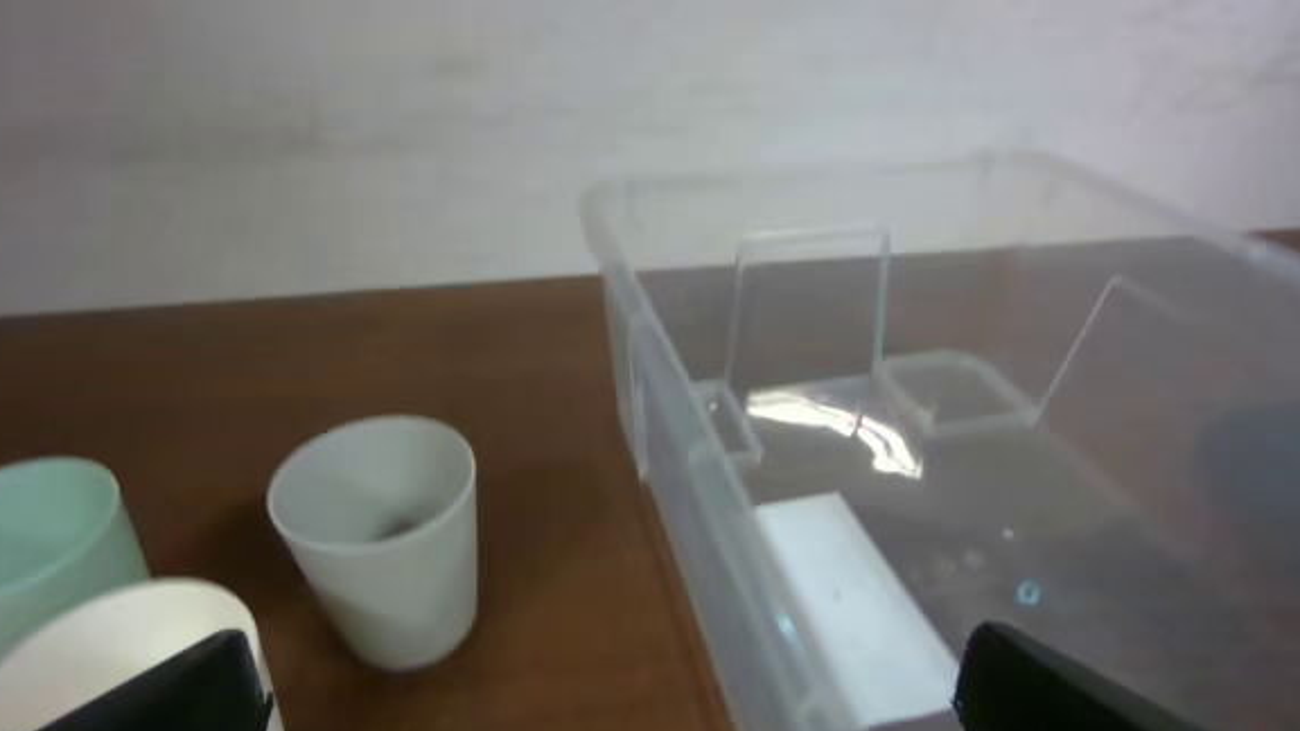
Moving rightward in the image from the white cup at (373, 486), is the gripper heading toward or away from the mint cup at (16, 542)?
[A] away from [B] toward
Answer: [A] away from
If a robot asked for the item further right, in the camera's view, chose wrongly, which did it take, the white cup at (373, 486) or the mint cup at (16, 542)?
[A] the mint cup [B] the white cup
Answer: [A] the mint cup
